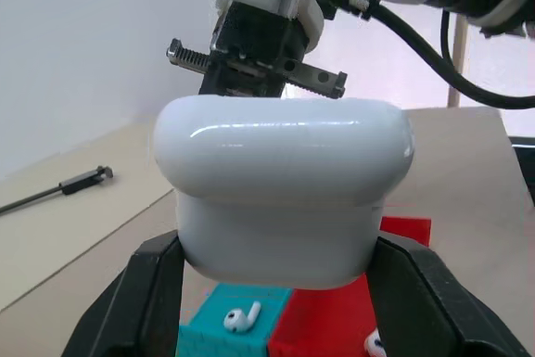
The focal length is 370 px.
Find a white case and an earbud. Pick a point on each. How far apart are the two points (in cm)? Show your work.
White case: pixel (282, 182), depth ≈ 7.0 cm
Earbud: pixel (236, 323), depth ≈ 22.4 cm
Difference across the image ≈ 6.9 cm
Depth difference = 22.4 - 7.0 = 15.4 cm
Total distance = √(difference across the image² + depth difference²) = √(6.9² + 15.4²) = 16.9 cm
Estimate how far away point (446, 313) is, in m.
0.06
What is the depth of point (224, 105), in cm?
7.2
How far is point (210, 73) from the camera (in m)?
0.19
